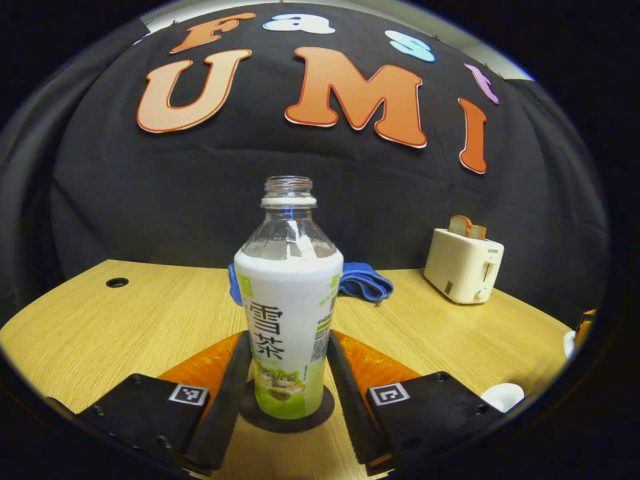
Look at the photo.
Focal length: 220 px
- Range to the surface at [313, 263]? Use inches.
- 3.4 in
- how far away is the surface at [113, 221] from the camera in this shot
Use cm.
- 35.3 cm
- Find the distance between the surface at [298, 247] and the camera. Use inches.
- 3.5 in
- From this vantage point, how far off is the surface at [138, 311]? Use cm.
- 22.9 cm
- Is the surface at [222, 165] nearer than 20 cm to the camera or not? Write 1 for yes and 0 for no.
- 0
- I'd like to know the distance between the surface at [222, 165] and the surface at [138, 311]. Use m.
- 0.358 m
